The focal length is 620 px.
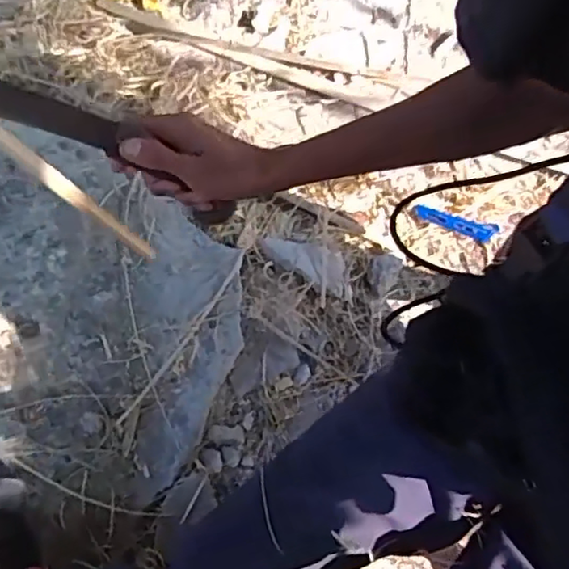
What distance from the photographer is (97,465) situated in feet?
2.83

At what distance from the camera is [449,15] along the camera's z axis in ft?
4.22

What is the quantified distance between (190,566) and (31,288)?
1.726 feet

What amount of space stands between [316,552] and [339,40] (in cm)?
101.8

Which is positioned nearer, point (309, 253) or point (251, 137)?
point (309, 253)

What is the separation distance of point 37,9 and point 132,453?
35.90 inches

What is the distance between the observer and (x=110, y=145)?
0.54 meters

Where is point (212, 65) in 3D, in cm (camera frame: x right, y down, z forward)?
(-14.1, -42.7, 121.5)

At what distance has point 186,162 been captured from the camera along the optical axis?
1.785ft

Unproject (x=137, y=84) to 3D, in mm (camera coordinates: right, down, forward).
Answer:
(-270, -368, 1144)

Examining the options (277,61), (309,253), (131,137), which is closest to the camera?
(131,137)

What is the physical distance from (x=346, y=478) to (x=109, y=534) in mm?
408

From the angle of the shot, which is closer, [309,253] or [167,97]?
[309,253]

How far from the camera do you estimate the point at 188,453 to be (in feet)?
2.88

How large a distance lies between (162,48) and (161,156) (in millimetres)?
793

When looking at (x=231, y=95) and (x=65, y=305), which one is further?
(x=231, y=95)

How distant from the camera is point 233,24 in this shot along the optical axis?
1.29 metres

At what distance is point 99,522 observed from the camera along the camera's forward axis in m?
0.84

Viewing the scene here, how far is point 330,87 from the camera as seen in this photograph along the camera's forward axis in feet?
3.93

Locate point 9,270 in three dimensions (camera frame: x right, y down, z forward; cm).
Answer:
(-41.2, -2.1, 93.1)

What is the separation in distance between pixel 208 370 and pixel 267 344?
0.350ft

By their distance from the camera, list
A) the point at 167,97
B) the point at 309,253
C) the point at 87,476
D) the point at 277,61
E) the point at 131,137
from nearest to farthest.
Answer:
1. the point at 131,137
2. the point at 87,476
3. the point at 309,253
4. the point at 167,97
5. the point at 277,61

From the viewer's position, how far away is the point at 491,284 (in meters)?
0.44
